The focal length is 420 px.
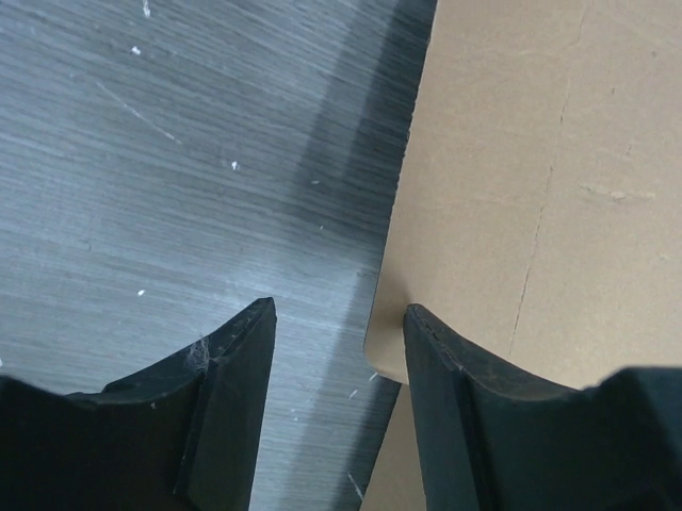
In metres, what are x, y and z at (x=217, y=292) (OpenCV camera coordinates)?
(-0.059, 0.017, 0.199)

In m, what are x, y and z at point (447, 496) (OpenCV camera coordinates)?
(0.023, 0.052, 0.090)

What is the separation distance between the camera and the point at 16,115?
15.6 cm

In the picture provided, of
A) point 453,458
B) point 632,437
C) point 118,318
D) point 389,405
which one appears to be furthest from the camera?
point 389,405

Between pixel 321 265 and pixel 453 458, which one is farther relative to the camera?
pixel 321 265

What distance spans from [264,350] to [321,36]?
129mm

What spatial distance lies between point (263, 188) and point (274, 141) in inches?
0.85

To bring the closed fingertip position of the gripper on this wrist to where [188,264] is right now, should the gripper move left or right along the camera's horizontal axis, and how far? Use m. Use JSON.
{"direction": "left", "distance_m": 0.068}

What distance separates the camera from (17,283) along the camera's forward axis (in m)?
0.18

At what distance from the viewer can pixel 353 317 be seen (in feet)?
0.73

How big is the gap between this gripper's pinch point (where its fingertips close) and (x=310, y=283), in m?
0.06

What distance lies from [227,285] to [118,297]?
0.05 metres

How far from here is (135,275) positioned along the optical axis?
0.19 metres

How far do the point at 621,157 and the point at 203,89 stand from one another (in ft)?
0.67

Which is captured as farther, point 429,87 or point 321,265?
point 321,265

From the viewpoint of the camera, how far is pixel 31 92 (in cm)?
15.5

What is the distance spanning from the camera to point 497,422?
61 millimetres

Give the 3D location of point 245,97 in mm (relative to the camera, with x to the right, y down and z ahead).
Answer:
(-40, -67, 173)

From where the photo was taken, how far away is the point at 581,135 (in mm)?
202

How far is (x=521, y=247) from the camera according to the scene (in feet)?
0.66

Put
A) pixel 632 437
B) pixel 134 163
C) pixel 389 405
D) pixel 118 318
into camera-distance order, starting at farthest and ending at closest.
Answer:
pixel 389 405, pixel 118 318, pixel 134 163, pixel 632 437

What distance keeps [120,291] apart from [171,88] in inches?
3.61

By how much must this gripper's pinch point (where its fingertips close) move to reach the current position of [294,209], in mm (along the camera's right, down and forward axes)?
(-20, -39, 45)

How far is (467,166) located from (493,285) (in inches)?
2.24

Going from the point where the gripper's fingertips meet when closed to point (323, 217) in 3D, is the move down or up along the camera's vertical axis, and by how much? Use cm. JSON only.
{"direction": "up", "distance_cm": 3.6}

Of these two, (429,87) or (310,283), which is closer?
(429,87)

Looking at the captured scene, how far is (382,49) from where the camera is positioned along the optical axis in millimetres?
179
